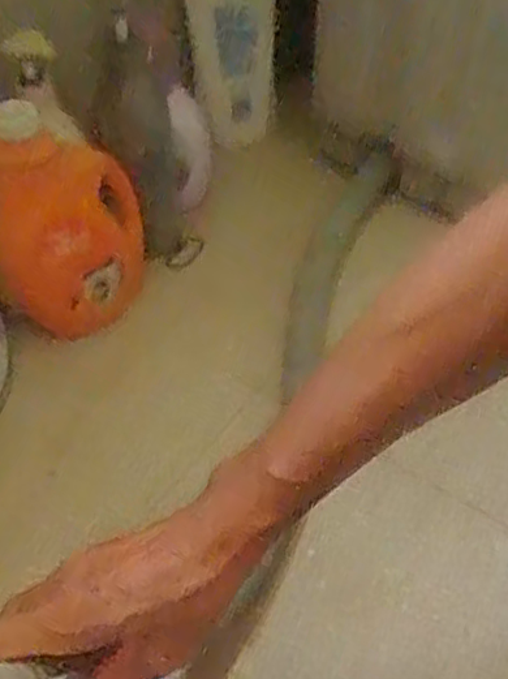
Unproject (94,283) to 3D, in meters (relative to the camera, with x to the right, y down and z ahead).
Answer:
(-0.151, -0.053, 0.731)

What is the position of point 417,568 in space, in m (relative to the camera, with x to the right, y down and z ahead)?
(0.125, 0.175, 0.570)

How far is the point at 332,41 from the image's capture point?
2.987 feet

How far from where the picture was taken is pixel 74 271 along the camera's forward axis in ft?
2.351

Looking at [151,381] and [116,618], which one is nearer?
[116,618]

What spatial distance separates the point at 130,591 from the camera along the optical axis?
0.343 meters

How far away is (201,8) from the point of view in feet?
2.903

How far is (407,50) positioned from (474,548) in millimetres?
553

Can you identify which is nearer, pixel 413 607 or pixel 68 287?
pixel 413 607

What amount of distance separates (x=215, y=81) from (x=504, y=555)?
671 mm

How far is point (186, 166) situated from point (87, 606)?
598mm

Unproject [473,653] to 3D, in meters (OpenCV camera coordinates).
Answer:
(0.157, 0.224, 0.528)

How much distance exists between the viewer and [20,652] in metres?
0.346

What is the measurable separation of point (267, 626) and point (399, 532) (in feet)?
0.419

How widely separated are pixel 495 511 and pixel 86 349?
412 mm

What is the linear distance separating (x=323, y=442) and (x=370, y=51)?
0.686 m

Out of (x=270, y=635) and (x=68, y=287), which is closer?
(x=270, y=635)

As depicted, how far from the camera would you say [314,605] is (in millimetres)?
552

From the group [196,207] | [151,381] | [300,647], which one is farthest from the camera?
[196,207]

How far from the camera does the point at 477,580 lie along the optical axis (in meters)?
0.563

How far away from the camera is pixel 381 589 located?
55.9cm

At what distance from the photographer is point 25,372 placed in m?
0.719

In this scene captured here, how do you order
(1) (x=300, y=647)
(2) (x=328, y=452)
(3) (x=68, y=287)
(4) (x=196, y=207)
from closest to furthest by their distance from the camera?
1. (2) (x=328, y=452)
2. (1) (x=300, y=647)
3. (3) (x=68, y=287)
4. (4) (x=196, y=207)
